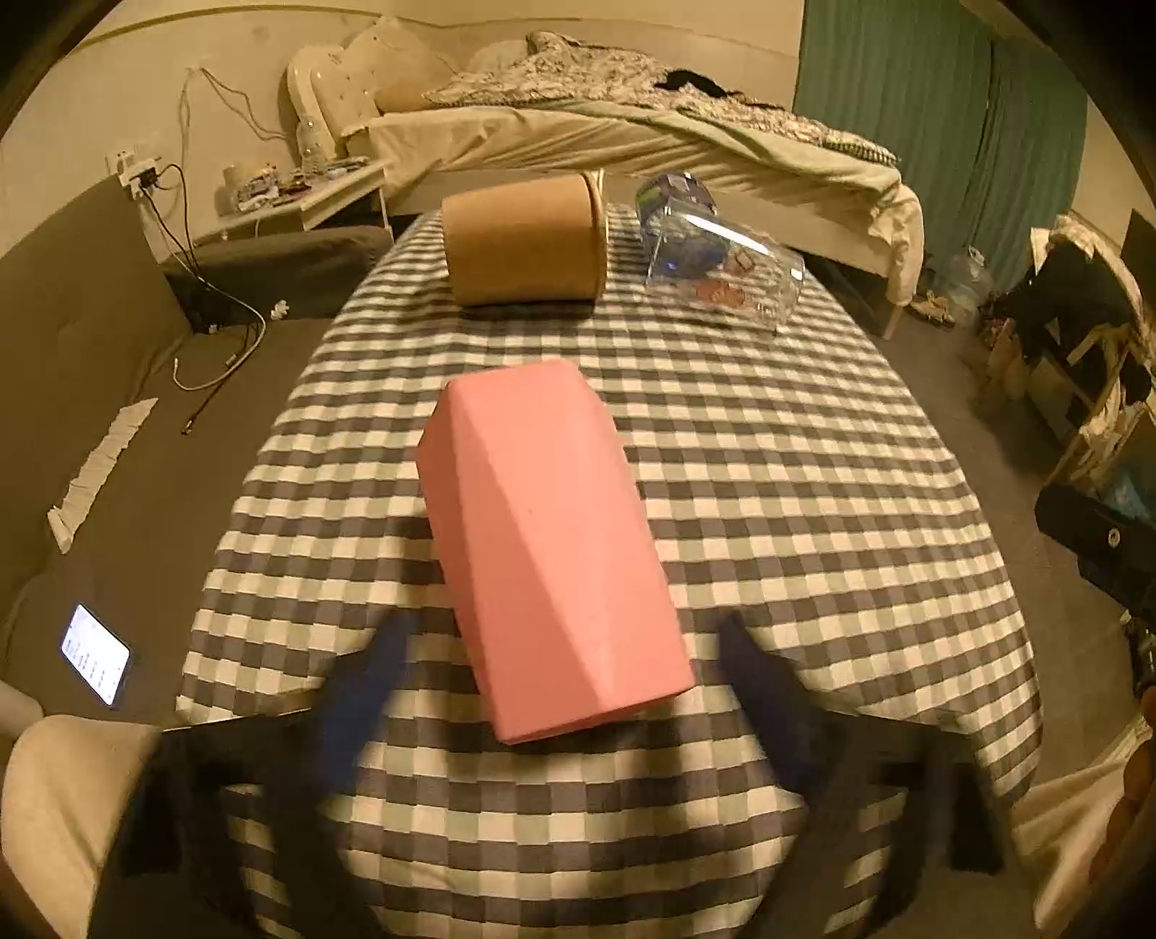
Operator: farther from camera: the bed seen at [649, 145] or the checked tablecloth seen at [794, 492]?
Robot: bed
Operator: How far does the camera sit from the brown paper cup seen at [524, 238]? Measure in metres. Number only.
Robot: 0.208
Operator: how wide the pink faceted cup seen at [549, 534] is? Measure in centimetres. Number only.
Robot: 5.4
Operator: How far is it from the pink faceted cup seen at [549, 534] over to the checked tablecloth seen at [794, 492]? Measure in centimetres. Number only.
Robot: 13.0
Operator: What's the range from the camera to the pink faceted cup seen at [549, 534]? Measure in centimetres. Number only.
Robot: 10.3
